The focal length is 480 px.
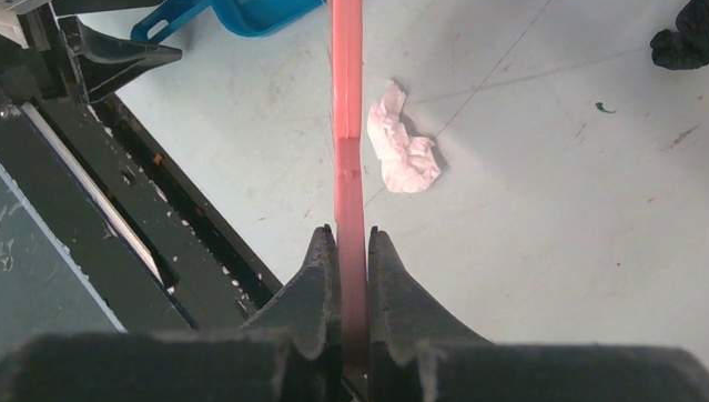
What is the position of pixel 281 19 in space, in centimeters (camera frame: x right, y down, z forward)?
(-5.5, -13.6, 35.5)

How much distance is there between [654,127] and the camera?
11.09 inches

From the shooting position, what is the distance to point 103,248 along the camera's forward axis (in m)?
0.435

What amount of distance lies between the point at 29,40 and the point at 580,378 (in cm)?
32.1

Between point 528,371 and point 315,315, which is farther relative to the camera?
point 315,315

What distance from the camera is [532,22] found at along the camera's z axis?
29.8cm

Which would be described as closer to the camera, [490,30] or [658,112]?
[658,112]

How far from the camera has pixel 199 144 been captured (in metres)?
0.393

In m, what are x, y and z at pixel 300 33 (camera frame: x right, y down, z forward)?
(-0.040, -0.124, 0.352)

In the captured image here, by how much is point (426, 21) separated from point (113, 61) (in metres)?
0.209

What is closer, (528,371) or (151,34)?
(528,371)

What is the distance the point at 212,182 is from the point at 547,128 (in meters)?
0.258

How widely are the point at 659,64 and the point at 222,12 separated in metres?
0.292

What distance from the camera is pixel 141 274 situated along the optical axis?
1.384ft

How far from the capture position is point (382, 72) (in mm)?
335

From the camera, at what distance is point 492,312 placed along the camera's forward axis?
1.076 feet

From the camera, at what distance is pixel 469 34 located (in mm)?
312
